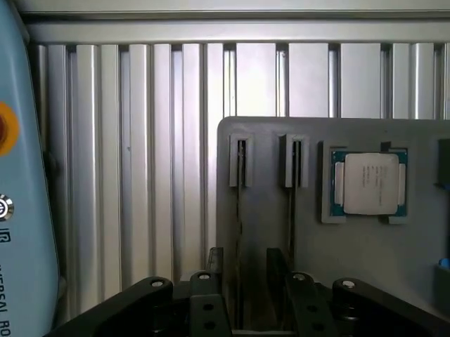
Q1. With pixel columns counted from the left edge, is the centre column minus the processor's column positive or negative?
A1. negative

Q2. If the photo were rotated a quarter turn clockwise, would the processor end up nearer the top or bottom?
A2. bottom

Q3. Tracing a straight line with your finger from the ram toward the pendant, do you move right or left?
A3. left

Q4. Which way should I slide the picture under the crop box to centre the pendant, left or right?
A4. right

